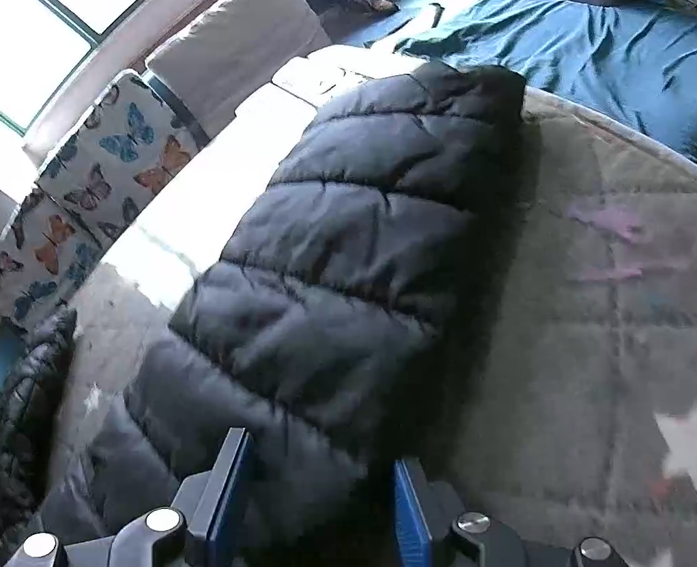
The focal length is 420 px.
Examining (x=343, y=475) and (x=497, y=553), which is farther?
(x=343, y=475)

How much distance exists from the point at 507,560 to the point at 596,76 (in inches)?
27.24

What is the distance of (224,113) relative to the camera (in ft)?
3.779

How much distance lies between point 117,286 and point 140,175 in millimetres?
1032

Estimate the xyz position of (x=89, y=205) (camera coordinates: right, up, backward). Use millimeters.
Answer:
(-811, 268, -1135)

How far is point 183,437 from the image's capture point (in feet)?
0.384

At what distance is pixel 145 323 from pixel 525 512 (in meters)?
0.209

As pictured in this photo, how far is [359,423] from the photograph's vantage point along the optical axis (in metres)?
0.104

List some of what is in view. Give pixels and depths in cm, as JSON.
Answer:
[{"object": "sleeve", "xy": [349, 282], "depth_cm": 12.7}, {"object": "blue sheet", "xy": [607, 57], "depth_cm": 51.5}]

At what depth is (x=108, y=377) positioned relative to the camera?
210mm

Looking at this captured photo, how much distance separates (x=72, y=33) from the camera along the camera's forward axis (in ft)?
4.228

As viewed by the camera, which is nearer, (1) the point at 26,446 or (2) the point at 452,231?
(2) the point at 452,231

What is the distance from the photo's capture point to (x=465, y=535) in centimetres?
6.6

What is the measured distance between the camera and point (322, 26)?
45.89 inches

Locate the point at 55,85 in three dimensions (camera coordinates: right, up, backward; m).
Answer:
(-1.261, 0.932, -1.380)

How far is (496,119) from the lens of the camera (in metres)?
0.155

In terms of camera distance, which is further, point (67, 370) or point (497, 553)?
point (67, 370)

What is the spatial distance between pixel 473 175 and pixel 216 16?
124.5 centimetres
